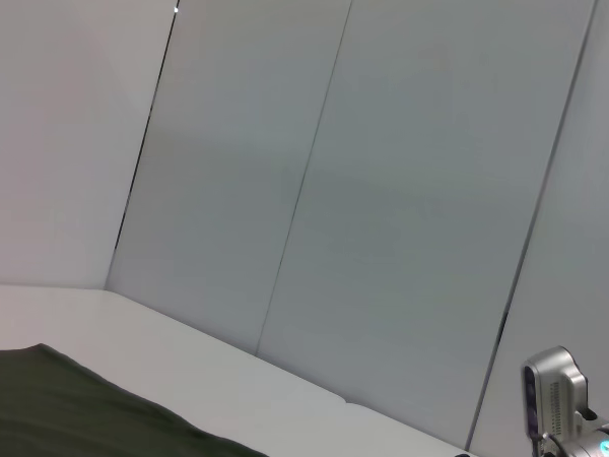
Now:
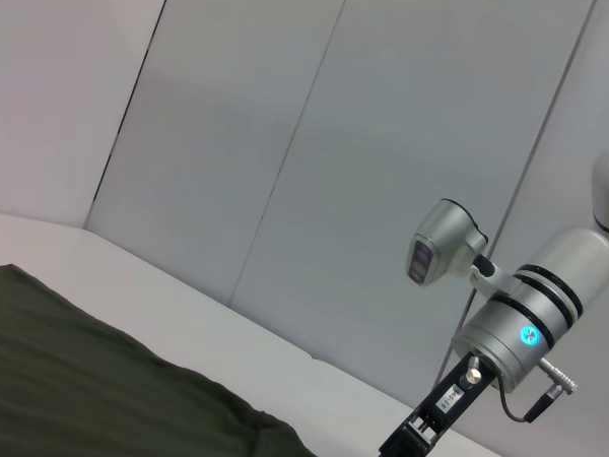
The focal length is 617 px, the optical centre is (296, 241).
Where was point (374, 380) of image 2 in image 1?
[411, 418]
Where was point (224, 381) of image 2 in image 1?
[264, 443]
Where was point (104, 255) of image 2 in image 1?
[127, 316]
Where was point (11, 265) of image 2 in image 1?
[41, 345]
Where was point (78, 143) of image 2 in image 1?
[92, 206]
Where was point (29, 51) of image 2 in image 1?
[37, 124]
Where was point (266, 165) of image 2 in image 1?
[279, 210]
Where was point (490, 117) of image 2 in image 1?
[499, 144]
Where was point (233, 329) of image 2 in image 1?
[264, 380]
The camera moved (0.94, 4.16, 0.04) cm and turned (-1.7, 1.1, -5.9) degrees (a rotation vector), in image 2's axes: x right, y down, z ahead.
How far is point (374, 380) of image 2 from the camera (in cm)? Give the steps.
In image 1: (411, 418)
Lens distortion: small
Corrected for the turn = (411, 418) rotated by (1.7, -1.1, 5.9) degrees = (380, 408)
Disparity in y = 408 - 380 = 28 px
Pixels from centre = 408 - 241 = 167 px
Depth = (focal length * move down - pixels from centre * move ahead) / disparity = (617 * 4.16 - 167 * 0.04) / 28 = (2566.72 - 6.68) / 28 = 2560.04 / 28 = 91.4 cm
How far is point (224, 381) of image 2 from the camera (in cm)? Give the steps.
In image 1: (264, 443)
Lens distortion: small
Corrected for the turn = (264, 443) rotated by (1.7, -1.1, 5.9) degrees = (233, 418)
Disparity in y = 418 - 381 = 37 px
Pixels from centre = 418 - 241 = 177 px
Depth = (focal length * move down - pixels from centre * move ahead) / disparity = (617 * 4.16 - 177 * 0.04) / 37 = (2566.72 - 7.08) / 37 = 2559.64 / 37 = 69.2 cm
